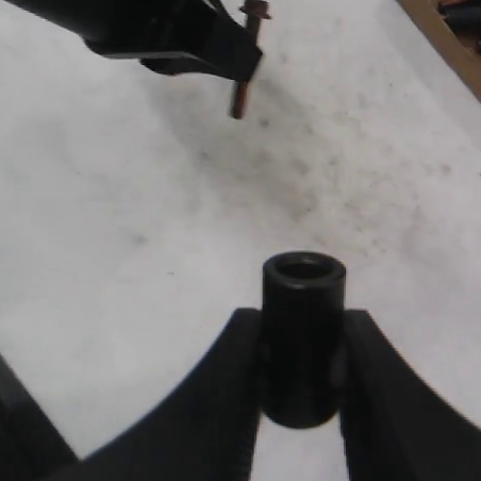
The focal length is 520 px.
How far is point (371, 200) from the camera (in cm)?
42.1
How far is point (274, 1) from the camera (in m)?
0.443
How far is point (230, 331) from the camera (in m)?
0.102
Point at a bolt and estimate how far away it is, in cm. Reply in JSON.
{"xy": [241, 100], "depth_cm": 34.6}
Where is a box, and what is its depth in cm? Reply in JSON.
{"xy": [474, 71], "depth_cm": 42.8}
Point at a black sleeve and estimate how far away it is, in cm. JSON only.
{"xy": [303, 295], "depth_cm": 10.3}
